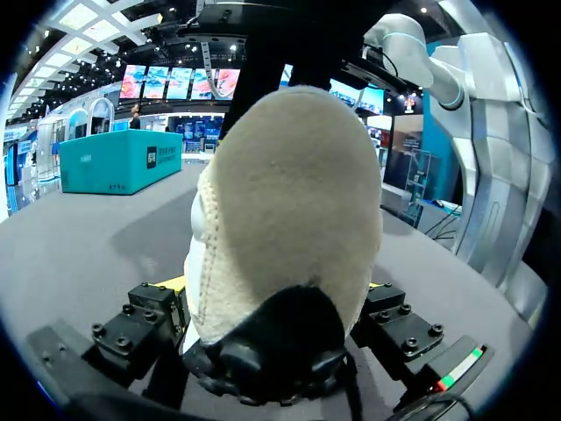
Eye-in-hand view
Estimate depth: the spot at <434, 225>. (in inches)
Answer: Close to 30.4 inches.
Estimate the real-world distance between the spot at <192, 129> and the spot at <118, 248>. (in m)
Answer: approx 5.075 metres
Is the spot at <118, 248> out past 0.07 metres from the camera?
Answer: Yes
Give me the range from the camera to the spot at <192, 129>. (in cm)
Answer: 426.0 centimetres or so.
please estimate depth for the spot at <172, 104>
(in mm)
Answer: 4112 millimetres or so.
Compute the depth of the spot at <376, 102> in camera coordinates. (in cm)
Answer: 215.0 centimetres or so.
